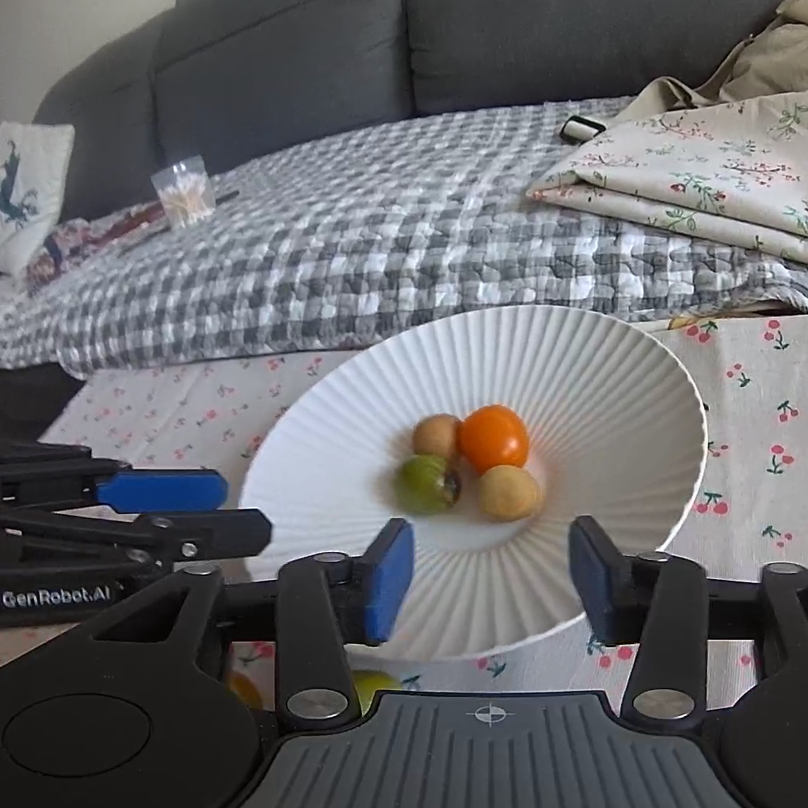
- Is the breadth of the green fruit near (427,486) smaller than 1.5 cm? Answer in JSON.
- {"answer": false}
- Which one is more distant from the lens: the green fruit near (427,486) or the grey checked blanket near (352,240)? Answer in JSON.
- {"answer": "grey checked blanket"}
